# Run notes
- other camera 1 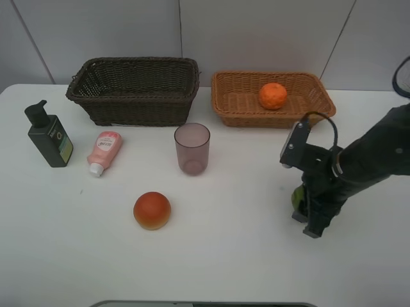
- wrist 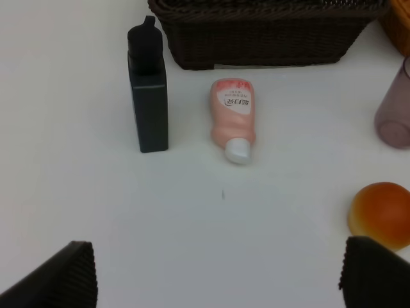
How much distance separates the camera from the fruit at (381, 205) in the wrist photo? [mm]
366 mm
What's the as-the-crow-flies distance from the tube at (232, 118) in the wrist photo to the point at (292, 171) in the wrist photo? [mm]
91 mm
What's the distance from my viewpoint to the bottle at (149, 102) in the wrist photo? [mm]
380 mm
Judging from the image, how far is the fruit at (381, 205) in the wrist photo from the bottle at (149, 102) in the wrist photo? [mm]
241 mm
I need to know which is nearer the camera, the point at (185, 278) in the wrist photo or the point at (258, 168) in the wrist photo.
the point at (185, 278) in the wrist photo
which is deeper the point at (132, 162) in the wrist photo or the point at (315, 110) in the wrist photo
the point at (315, 110) in the wrist photo
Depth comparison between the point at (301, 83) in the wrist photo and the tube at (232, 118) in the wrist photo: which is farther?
the point at (301, 83) in the wrist photo
